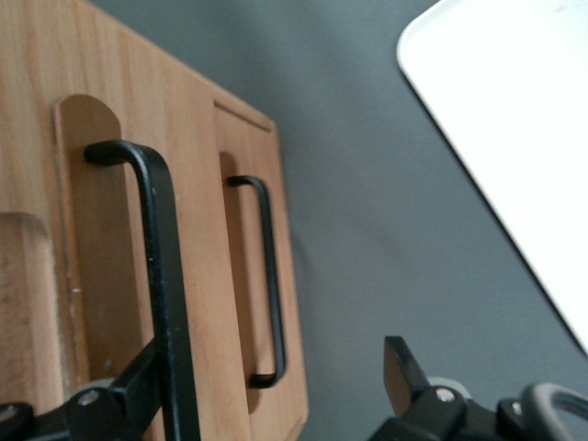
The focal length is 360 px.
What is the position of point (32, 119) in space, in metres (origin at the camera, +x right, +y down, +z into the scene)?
(-0.103, -0.039, 0.137)

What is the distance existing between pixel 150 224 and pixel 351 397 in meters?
0.351

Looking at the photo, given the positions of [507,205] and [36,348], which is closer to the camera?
[36,348]

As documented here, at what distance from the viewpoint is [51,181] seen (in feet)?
0.459

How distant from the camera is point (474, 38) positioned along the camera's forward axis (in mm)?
335

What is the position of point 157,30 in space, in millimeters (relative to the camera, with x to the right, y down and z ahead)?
(-186, -252, 464)

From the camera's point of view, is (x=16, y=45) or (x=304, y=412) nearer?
(x=16, y=45)

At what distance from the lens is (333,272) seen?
400mm

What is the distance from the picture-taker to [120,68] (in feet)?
0.595

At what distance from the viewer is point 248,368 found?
0.284m

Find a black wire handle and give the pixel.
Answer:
(158, 266)

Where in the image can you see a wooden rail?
(87, 231)

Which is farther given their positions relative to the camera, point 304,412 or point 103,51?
point 304,412

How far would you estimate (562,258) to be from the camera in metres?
0.321

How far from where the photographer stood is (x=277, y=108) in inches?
16.21

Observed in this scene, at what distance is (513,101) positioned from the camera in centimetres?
32.7

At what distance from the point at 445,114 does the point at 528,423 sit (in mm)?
317

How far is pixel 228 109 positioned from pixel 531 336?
1.150ft

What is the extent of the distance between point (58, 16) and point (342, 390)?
1.335 feet
